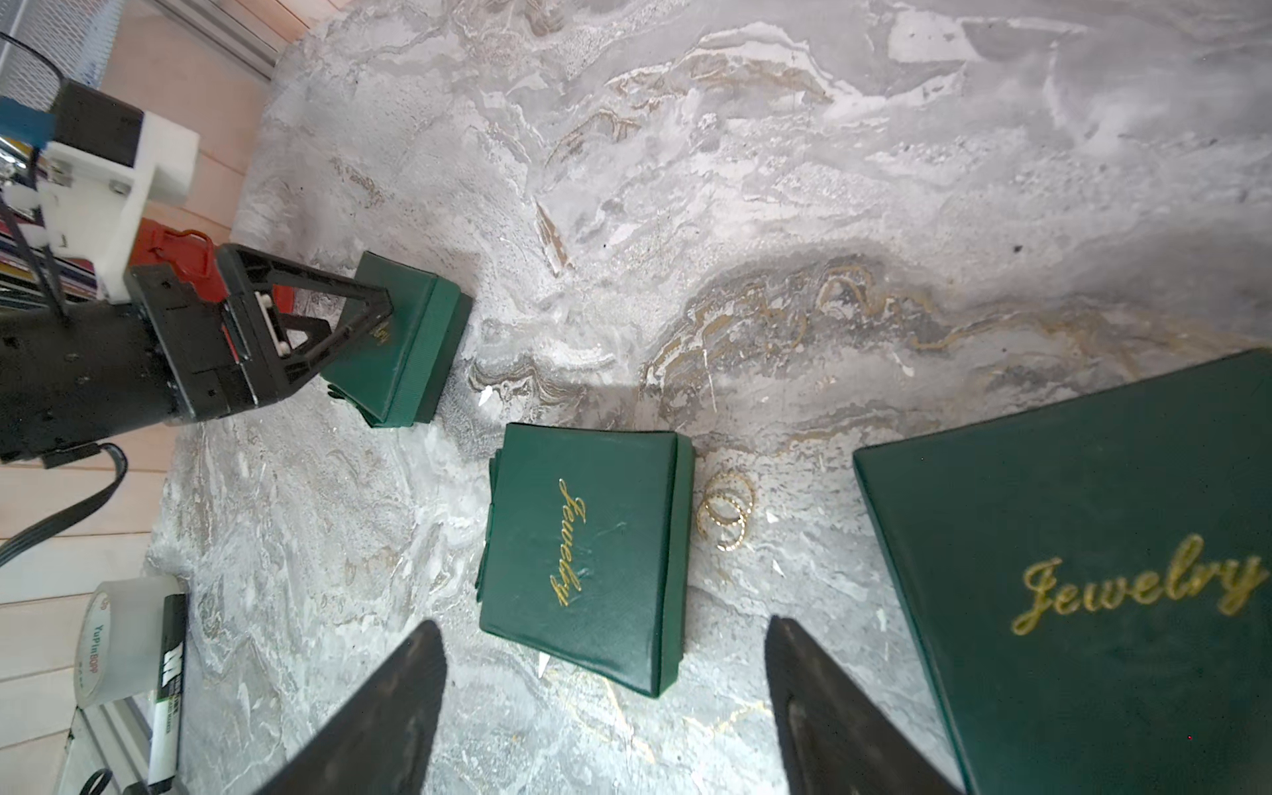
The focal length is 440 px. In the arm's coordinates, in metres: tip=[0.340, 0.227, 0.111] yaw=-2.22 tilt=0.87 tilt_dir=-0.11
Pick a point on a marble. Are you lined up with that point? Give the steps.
Marble: pixel (805, 230)
Where the gripper would land if lowered straight down: (740, 586)
Error right in the picture ≈ 0.038 m
Error up in the picture ≈ 0.134 m
Picture right, in the arm's axes = (cos(yaw), sin(yaw)) = (cos(-2.22), sin(-2.22)) = (-0.605, -0.797)
Picture up, in the arm's axes = (-sin(yaw), cos(yaw)) = (0.797, -0.605)
Move = error right × picture right + error up × picture up = 0.038 × (-0.605, -0.797) + 0.134 × (0.797, -0.605) = (0.084, -0.111) m
Goal = tip + move = (0.340, 0.227) + (0.084, -0.111) = (0.424, 0.116) m
Length of the move = √(0.084² + (-0.111)²) = 0.139 m
Lined up (within 0.02 m)? 0.139 ≥ 0.02, so no
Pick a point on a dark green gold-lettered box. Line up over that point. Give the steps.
Dark green gold-lettered box: pixel (580, 581)
Where the gripper would land if lowered straight down: (740, 586)
Error right in the picture ≈ -0.053 m
Error up in the picture ≈ 0.002 m
Picture right, in the arm's axes = (cos(yaw), sin(yaw)) = (cos(-2.22), sin(-2.22)) = (-0.605, -0.797)
Picture up, in the arm's axes = (-sin(yaw), cos(yaw)) = (0.797, -0.605)
Move = error right × picture right + error up × picture up = -0.053 × (-0.605, -0.797) + 0.002 × (0.797, -0.605) = (0.034, 0.041) m
Goal = tip + move = (0.340, 0.227) + (0.034, 0.041) = (0.374, 0.268) m
Length of the move = √(0.034² + 0.041²) = 0.053 m
Lined up already (within 0.02 m)? 0.053 ≥ 0.02, so no
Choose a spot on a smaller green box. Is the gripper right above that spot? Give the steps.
Smaller green box: pixel (391, 371)
Where the gripper would land if lowered straight down: (740, 586)
Error right in the picture ≈ -0.182 m
Error up in the picture ≈ 0.099 m
Picture right, in the arm's axes = (cos(yaw), sin(yaw)) = (cos(-2.22), sin(-2.22)) = (-0.605, -0.797)
Picture up, in the arm's axes = (-sin(yaw), cos(yaw)) = (0.797, -0.605)
Move = error right × picture right + error up × picture up = -0.182 × (-0.605, -0.797) + 0.099 × (0.797, -0.605) = (0.189, 0.085) m
Goal = tip + move = (0.340, 0.227) + (0.189, 0.085) = (0.529, 0.312) m
Length of the move = √(0.189² + 0.085²) = 0.207 m
Lined up (within 0.02 m)? 0.207 ≥ 0.02, so no
